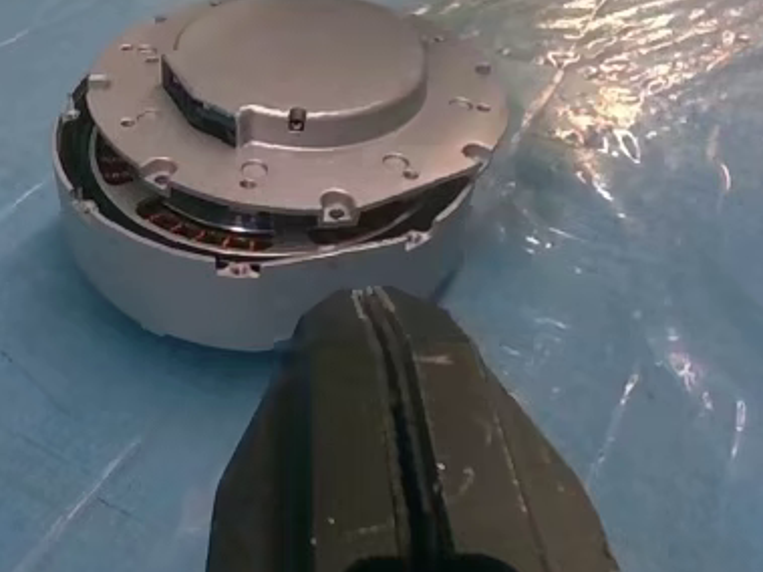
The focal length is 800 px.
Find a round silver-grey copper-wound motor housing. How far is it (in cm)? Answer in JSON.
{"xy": [270, 152], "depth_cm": 15.5}
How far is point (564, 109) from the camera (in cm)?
24.3
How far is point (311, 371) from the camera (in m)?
0.075
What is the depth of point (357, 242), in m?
0.149
